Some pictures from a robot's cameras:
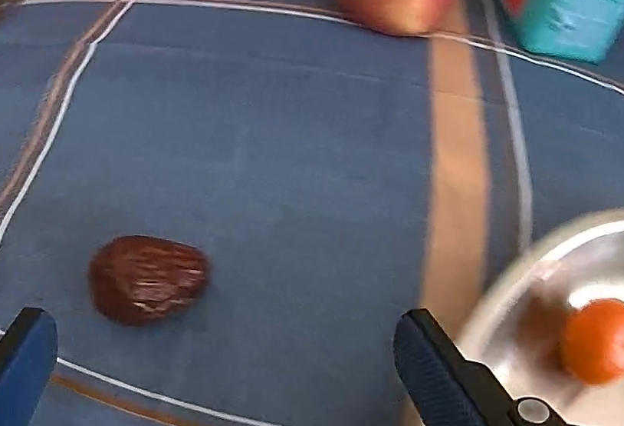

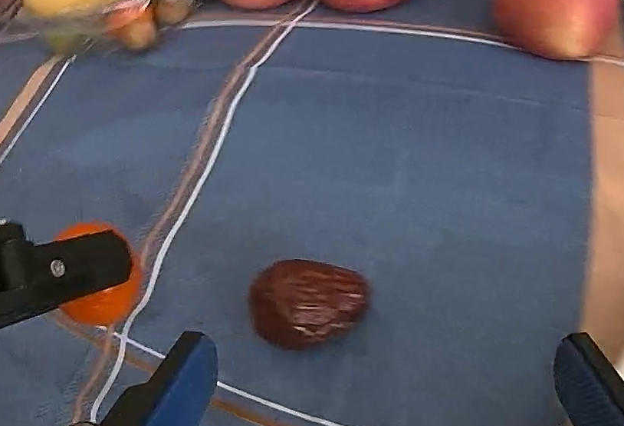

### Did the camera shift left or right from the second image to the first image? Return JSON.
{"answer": "right"}

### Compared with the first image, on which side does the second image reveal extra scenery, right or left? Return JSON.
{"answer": "left"}

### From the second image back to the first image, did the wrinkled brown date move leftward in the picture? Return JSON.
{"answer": "yes"}

